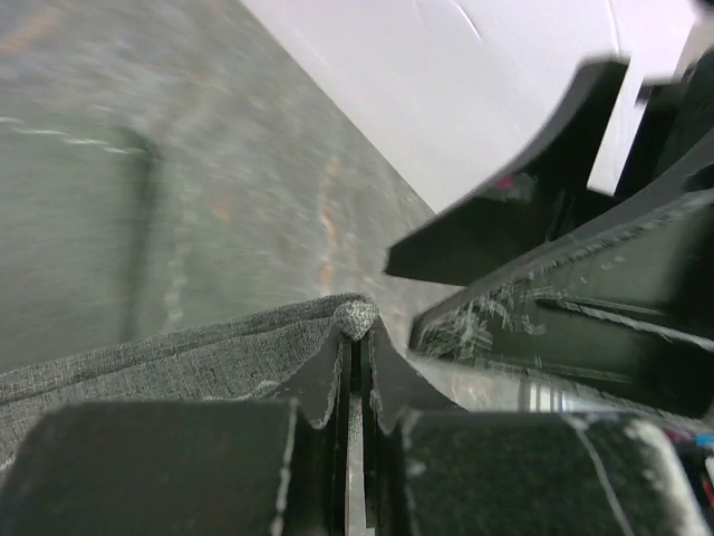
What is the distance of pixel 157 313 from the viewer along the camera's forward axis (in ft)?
0.85

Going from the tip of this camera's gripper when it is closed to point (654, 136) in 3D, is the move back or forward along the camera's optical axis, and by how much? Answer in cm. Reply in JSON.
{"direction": "forward", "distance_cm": 2.0}

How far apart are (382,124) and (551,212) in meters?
0.42

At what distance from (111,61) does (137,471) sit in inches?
15.22

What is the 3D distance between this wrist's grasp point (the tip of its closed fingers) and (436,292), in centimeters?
35.2

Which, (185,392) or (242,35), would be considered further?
(242,35)

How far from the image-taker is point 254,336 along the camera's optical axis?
0.18 metres

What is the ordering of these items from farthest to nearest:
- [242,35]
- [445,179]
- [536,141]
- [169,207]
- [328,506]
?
[445,179], [242,35], [169,207], [536,141], [328,506]

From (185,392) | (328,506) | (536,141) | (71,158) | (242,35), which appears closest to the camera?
(328,506)

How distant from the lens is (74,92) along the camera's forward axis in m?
0.30

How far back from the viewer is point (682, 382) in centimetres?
11.8

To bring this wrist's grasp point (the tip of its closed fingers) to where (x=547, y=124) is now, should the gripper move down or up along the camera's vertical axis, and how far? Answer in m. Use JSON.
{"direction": "up", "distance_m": 0.081}

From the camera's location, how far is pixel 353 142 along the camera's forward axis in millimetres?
518

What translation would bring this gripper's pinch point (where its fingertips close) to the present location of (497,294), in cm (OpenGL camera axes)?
(3.6, 1.2, 3.5)

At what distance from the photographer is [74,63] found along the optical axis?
307 mm

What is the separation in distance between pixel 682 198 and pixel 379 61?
483 mm

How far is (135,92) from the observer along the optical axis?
332 mm

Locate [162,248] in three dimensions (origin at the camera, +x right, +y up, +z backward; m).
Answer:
(-0.129, 0.014, -0.280)

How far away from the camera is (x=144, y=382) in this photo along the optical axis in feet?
0.51

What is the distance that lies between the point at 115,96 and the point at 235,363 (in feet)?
0.84

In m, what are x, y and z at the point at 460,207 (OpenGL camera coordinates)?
(0.040, 0.026, -0.179)

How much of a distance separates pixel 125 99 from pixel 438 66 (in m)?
0.34

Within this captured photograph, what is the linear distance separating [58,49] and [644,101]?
0.36 m

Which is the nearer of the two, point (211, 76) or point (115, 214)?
point (115, 214)

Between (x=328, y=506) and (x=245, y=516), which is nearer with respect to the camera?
(x=245, y=516)

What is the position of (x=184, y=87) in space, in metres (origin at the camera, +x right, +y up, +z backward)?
(-0.152, 0.155, -0.370)

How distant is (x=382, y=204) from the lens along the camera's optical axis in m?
0.50
